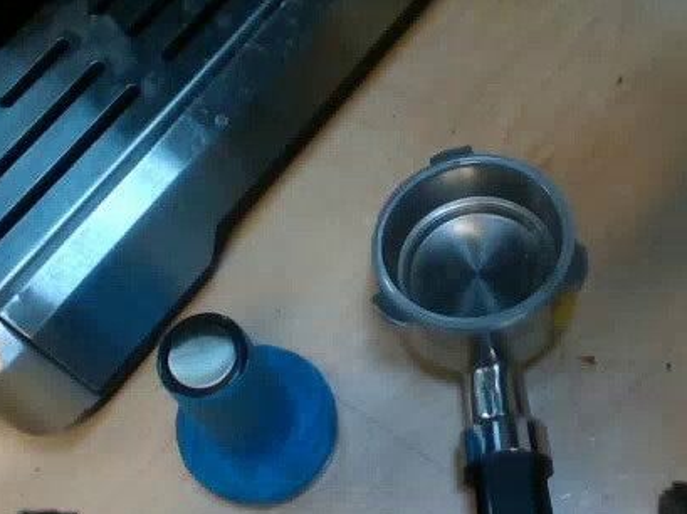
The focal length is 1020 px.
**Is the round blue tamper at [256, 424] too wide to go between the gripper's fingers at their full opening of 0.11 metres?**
no

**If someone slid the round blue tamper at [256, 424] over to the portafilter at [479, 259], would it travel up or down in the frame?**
up

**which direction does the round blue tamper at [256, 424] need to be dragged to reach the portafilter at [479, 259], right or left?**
right

